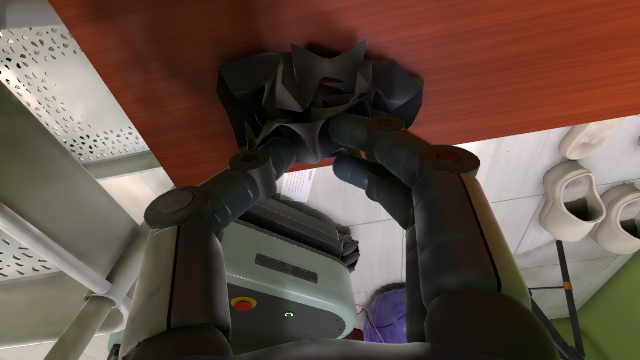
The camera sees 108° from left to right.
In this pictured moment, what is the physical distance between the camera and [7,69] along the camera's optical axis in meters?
0.363

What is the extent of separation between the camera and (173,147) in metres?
0.152

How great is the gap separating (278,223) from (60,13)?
46.6cm

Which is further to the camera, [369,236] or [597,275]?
[597,275]

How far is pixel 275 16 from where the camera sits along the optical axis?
0.113 meters

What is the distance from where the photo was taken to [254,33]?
0.117m

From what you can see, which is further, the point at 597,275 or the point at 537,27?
the point at 597,275

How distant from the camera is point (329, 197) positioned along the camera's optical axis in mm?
645

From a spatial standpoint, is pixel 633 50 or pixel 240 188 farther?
pixel 633 50

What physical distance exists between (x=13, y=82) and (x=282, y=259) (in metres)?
0.528

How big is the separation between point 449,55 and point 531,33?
41mm

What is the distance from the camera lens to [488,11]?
0.379 ft

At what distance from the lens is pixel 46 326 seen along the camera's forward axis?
197 millimetres

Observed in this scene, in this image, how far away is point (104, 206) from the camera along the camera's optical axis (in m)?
0.172

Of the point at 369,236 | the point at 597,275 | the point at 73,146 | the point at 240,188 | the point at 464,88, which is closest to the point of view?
the point at 240,188

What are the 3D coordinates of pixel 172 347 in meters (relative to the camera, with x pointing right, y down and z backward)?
(-0.029, 0.033, -0.046)

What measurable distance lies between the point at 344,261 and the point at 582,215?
71.0 centimetres

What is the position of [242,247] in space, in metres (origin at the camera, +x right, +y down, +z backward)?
(-0.145, 0.126, -0.438)

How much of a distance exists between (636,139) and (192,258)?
968mm

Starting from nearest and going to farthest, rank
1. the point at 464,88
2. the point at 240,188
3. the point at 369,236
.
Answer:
the point at 240,188 → the point at 464,88 → the point at 369,236

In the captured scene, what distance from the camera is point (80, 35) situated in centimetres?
11.4

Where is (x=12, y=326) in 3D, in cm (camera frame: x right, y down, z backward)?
(-26.5, 12.6, -20.3)

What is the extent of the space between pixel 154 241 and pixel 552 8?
198 mm
